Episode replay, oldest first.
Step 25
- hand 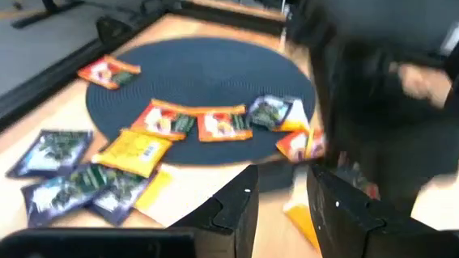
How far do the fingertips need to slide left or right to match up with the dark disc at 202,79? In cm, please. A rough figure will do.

Close to 12 centimetres to the left.

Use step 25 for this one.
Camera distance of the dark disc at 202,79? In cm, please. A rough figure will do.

Its depth is about 47 centimetres.

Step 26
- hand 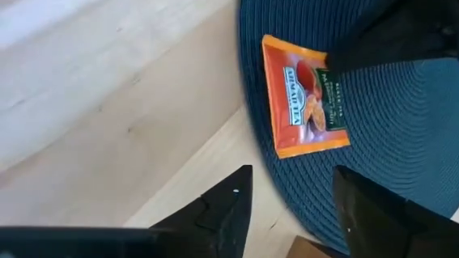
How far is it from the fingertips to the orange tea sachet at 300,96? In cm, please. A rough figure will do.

The fingertips are 8 centimetres from the orange tea sachet at 300,96.

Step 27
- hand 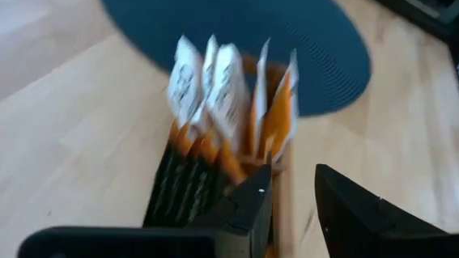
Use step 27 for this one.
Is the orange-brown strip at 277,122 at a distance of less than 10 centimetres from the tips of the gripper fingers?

Yes

